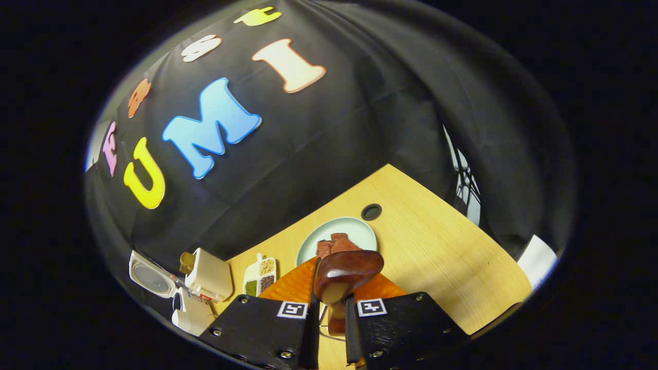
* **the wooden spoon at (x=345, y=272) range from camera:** 2.8 inches.
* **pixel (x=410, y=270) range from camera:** 9.5 inches.
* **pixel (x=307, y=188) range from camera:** 24.6 inches.
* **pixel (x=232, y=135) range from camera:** 19.1 inches.
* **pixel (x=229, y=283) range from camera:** 16.3 inches.
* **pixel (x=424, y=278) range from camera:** 8.4 inches.
